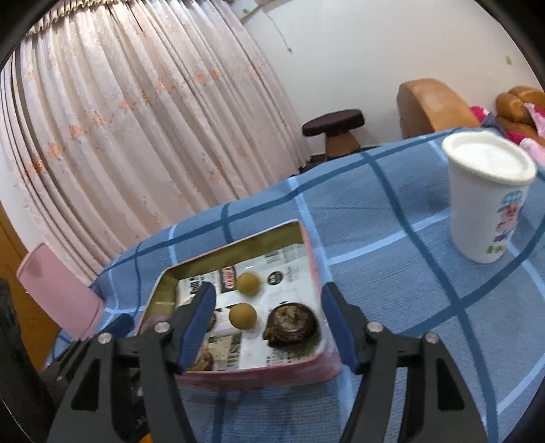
> which is nearer, point (257, 410) or point (177, 117)
Point (257, 410)
> Please report the distance between the lens and point (337, 312). (in centimetres) No need to be exact.
9 centimetres
> Which is more close to camera, point (309, 233) or point (154, 179)?
Point (309, 233)
> Check which of point (402, 127) and point (282, 104) is farther from the camera.
Point (282, 104)
